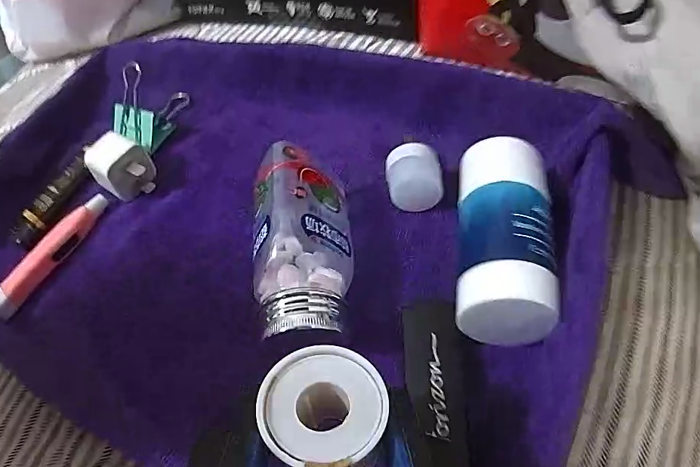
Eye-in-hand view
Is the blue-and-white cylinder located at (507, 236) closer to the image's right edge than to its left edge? yes
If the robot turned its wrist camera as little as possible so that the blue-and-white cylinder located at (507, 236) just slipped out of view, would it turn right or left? left
